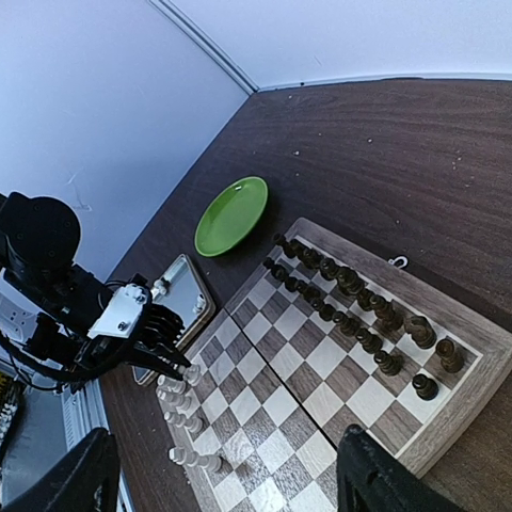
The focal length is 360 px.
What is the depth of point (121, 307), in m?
0.279
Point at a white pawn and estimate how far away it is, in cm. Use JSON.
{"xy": [191, 424], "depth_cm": 34.6}
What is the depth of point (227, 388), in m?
0.355
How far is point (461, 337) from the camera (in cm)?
21.5
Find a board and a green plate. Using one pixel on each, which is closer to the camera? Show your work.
Board: at (315, 365), depth ≈ 29.7 cm
Green plate: at (232, 216), depth ≈ 58.4 cm
Comparison: 29.7 < 58.4
Closer to the camera: board
